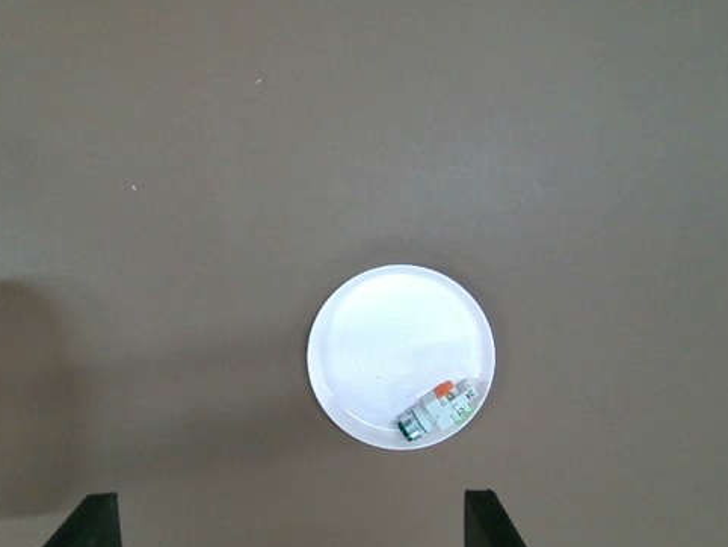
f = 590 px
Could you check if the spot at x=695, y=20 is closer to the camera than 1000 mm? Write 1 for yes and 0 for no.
1
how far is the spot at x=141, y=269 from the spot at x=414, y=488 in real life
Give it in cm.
~36.2 cm
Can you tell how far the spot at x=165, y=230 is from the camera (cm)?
~59.1 cm
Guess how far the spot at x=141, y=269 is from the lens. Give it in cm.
~59.3 cm
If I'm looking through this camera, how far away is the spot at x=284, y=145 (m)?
~0.587 m
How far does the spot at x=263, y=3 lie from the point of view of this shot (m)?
~0.581 m
